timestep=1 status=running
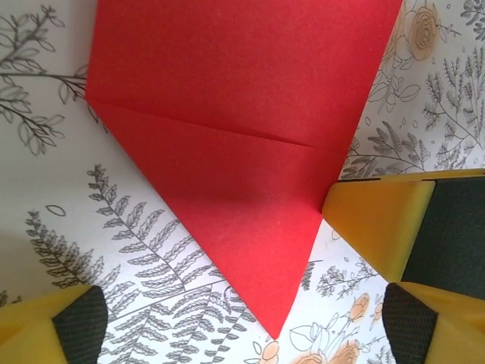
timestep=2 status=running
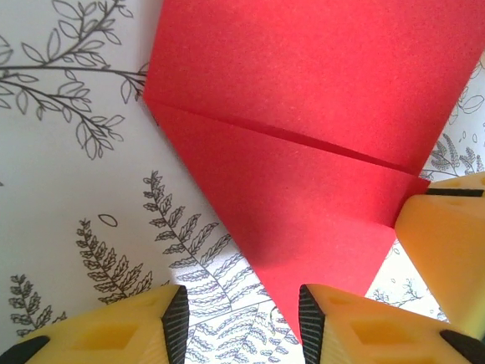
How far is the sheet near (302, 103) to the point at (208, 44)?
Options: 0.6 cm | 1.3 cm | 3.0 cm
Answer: 3.0 cm
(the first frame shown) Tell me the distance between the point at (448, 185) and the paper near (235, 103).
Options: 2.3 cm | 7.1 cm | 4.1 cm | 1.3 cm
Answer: 7.1 cm
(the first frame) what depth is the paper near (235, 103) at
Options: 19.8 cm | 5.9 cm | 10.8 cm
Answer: 10.8 cm
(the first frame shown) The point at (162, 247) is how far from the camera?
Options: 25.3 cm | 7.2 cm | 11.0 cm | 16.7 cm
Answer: 11.0 cm
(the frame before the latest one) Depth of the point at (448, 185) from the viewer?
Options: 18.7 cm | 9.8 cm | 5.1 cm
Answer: 9.8 cm
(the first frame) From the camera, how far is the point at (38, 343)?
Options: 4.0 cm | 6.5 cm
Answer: 6.5 cm
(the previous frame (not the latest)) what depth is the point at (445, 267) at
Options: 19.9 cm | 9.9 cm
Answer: 9.9 cm
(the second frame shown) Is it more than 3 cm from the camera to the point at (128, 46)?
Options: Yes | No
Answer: Yes
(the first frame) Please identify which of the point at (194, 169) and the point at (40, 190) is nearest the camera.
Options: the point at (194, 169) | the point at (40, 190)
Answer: the point at (40, 190)
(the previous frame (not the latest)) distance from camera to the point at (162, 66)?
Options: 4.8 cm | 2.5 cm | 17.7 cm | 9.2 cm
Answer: 9.2 cm
